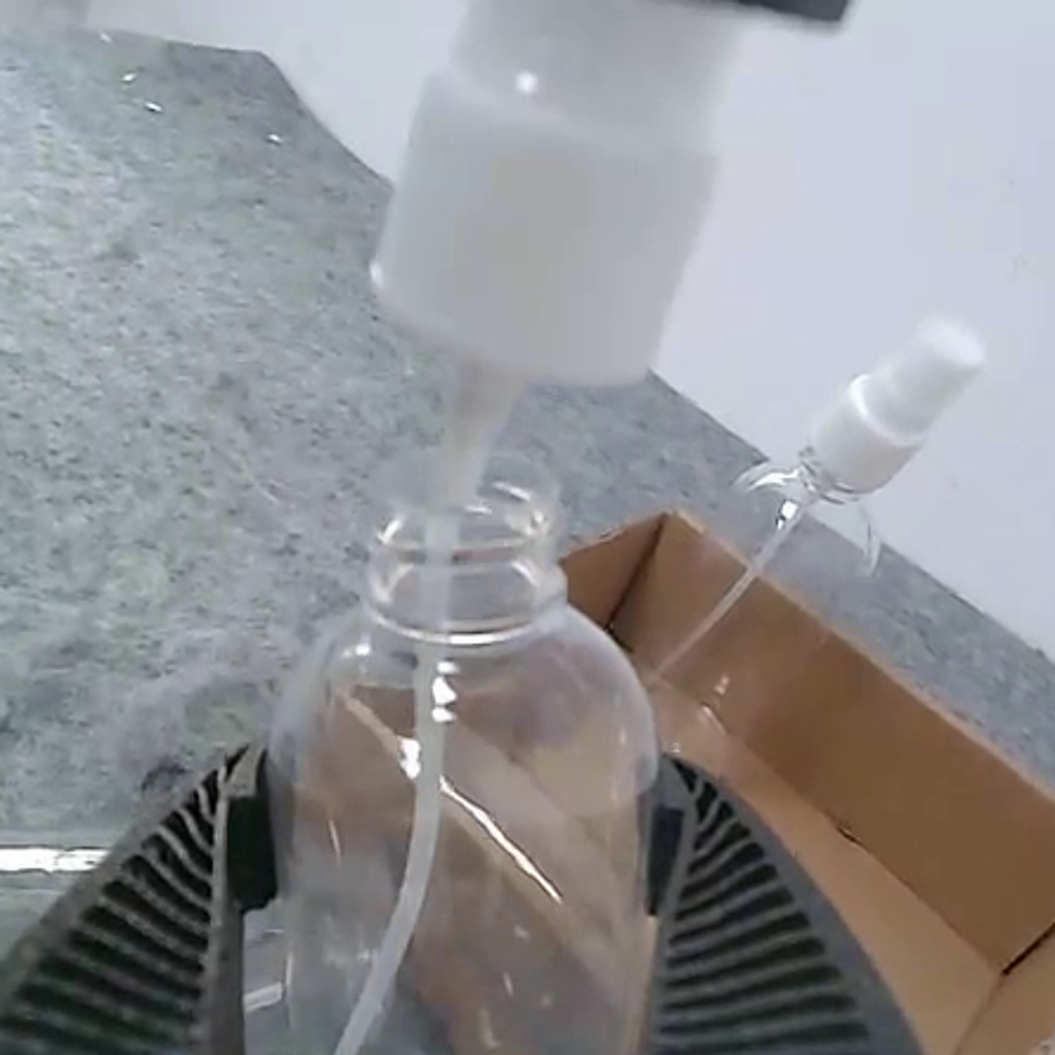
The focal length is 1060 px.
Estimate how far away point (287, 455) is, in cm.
38.4
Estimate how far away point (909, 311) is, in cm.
44.5
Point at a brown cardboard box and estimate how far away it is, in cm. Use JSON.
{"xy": [982, 892], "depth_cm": 29.1}
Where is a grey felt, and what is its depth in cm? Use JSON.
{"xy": [57, 389], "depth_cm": 36.5}
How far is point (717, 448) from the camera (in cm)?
50.2
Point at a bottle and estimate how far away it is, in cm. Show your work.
Location: (505, 1011)
Edges: (273, 790), (651, 790)
Apparent span = 651 − 273 = 378 px
True span ≈ 4.3 cm
Distance = focal length × true span ÷ apparent span = 1060 × 4.3 ÷ 378 = 12.1 cm
